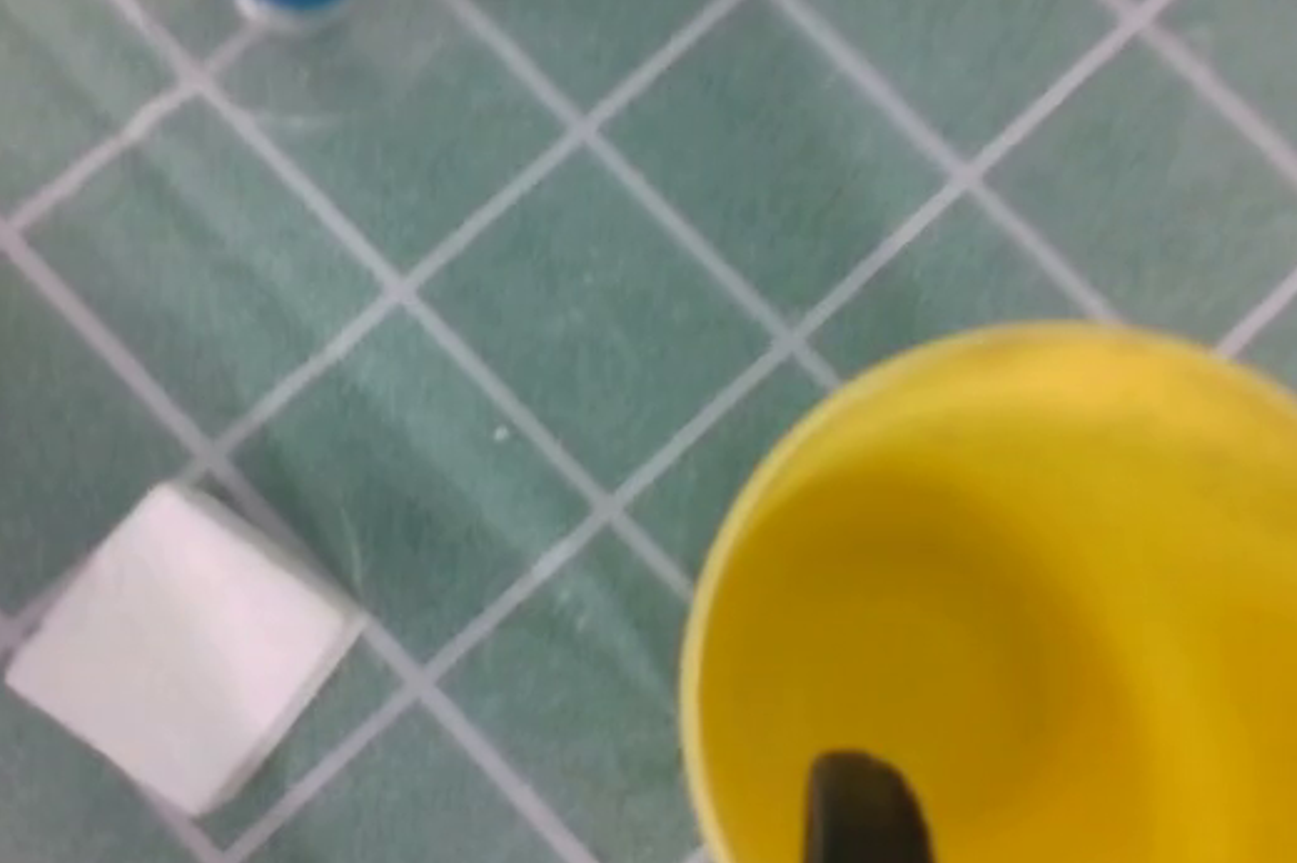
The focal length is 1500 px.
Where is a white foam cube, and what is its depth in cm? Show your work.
Position in the image: (193, 637)
Endpoints: (106, 755), (264, 540)
Size in the image = √((264 - 106)² + (755 - 540)²) = 267 px
Physical size ≈ 3.9 cm
Depth = focal length × physical size / size in the image = 1500 × 3.9 / 267 = 21.9 cm
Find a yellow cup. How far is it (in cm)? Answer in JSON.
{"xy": [969, 572], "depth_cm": 25.2}
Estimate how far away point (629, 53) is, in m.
0.282
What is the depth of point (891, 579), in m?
0.255
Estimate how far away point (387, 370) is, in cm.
27.1
